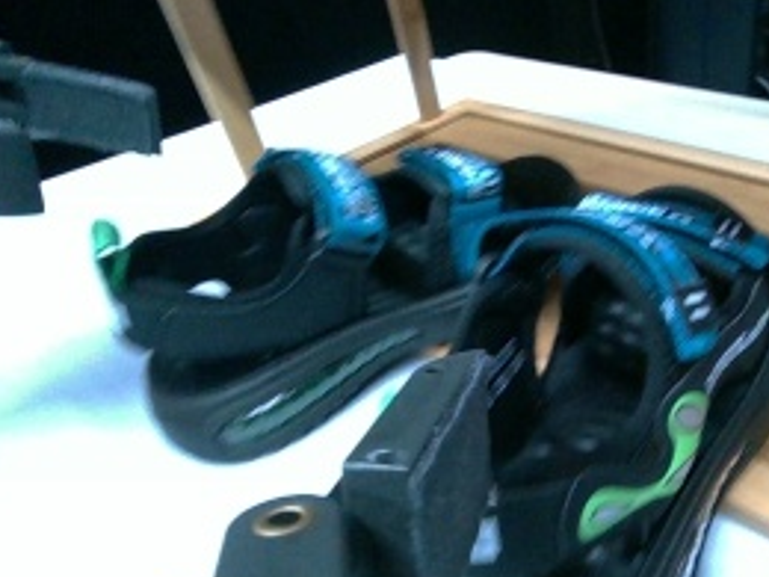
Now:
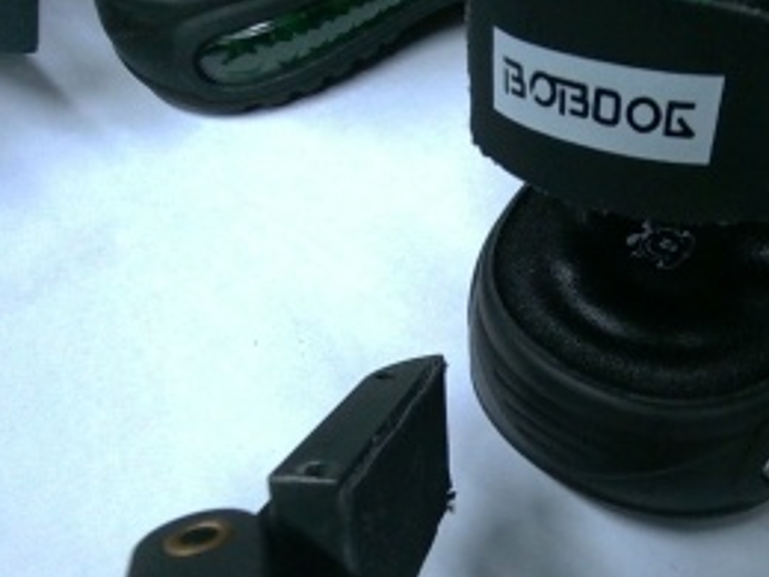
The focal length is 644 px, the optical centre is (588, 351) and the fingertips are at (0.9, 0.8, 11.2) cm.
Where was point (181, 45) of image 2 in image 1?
[212, 426]
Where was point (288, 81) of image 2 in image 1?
[282, 434]
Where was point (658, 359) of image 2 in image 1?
out of view
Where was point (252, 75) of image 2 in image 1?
[259, 435]
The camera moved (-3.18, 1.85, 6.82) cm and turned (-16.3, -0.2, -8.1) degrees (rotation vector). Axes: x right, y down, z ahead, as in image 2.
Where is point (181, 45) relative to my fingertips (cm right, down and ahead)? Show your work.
Match in image 1: (212, 426)
Lens distortion: small
Without the rotation = (212, 426) rotated by (16.3, 0.2, 8.1) degrees = (214, 187)
Parallax in y = 187 − 45 = 142 px
Pixels from centre = 187 − 351 = -164 px
Depth = (focal length × move down − pixels from centre × move ahead) ÷ parallax = (644 × 1.85 − (-164) × 6.82) ÷ 142 = (1191.4 − (-1118.48)) ÷ 142 = 2309.88 ÷ 142 = 16.3 cm
Right of the camera = (x − centre x) × depth ÷ focal length = (181 − 588) × 16.3 ÷ 644 = -10.3 cm
Down from the camera = (y − centre y) × depth ÷ focal length = (45 − 351) × 16.3 ÷ 644 = -7.7 cm
From the fingertips = (right, down, depth) − fingertips = (-10.3, -7.7, 16.3) − (0.9, 0.8, 11.2) = (-11.2, -8.5, 5.1) cm
Would closing now pinch that exact spot? no
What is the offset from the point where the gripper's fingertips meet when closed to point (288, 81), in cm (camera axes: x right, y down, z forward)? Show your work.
Match in image 1: (282, 434)
Lens distortion: small
Without the rotation = (282, 434) rotated by (16.3, 0.2, 8.1) degrees = (285, 205)
Parallax in y = 205 − 81 = 124 px
Pixels from centre = 205 − 351 = -146 px
Depth = (focal length × move down − pixels from centre × move ahead) ÷ parallax = (644 × 1.85 − (-146) × 6.82) ÷ 124 = (1191.4 − (-995.72)) ÷ 124 = 2187.12 ÷ 124 = 17.6 cm
Right of the camera = (x − centre x) × depth ÷ focal length = (288 − 588) × 17.6 ÷ 644 = -8.2 cm
Down from the camera = (y − centre y) × depth ÷ focal length = (81 − 351) × 17.6 ÷ 644 = -7.4 cm
From the fingertips = (right, down, depth) − fingertips = (-8.2, -7.4, 17.6) − (0.9, 0.8, 11.2) = (-9.1, -8.2, 6.4) cm
Would closing now pinch that exact spot? no
